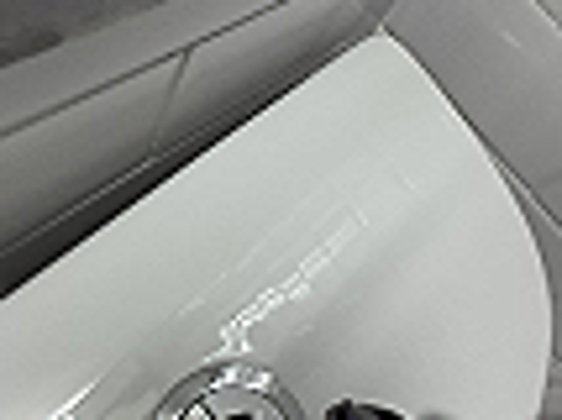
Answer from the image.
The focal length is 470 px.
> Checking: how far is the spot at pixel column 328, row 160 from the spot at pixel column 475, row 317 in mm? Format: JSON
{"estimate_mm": 132}
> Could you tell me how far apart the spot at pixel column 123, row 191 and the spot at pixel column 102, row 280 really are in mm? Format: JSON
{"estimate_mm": 80}
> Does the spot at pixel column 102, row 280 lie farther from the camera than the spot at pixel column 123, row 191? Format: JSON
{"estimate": false}
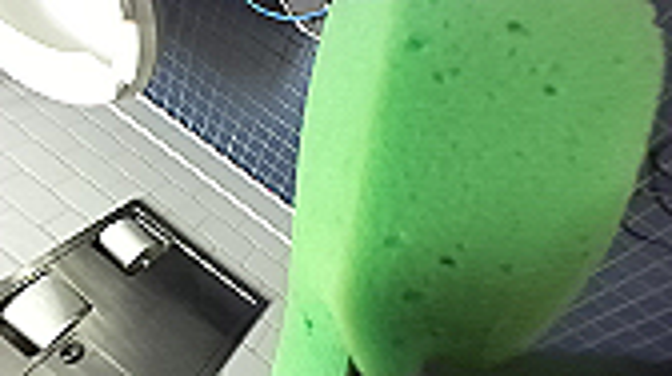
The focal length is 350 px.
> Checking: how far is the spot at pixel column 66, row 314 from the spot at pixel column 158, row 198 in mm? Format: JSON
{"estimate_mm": 365}
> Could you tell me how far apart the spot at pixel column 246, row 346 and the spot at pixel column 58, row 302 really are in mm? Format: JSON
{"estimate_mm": 403}
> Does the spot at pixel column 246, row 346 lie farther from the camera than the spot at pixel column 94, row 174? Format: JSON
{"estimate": false}
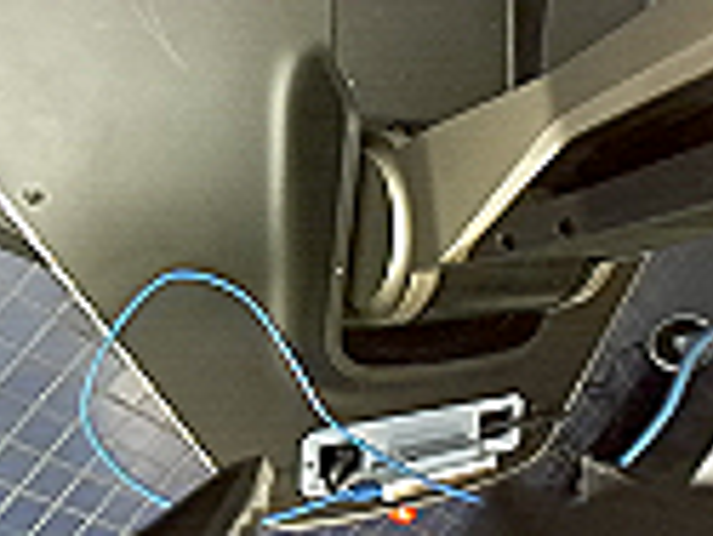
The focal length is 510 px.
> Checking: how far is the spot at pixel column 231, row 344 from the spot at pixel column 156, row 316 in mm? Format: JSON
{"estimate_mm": 54}
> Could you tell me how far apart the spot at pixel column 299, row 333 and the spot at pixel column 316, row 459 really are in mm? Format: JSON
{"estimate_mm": 106}
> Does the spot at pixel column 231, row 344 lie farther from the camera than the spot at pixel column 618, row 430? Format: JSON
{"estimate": false}
